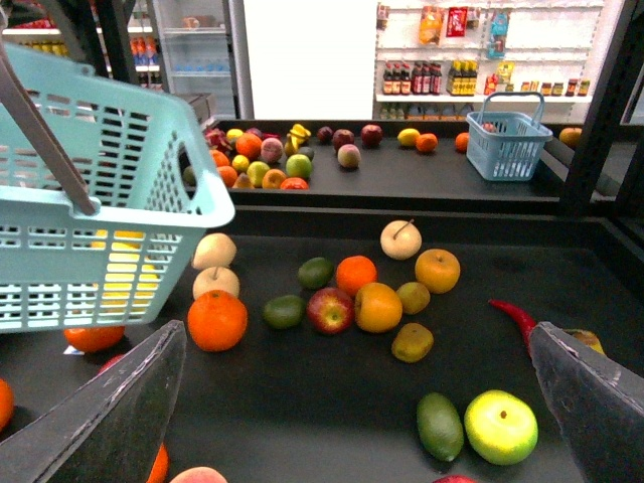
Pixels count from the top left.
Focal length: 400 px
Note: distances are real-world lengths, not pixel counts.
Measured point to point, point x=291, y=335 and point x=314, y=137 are 1207 mm apart.
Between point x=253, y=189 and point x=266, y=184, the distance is 110 mm.
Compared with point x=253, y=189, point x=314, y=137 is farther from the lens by 665 mm.
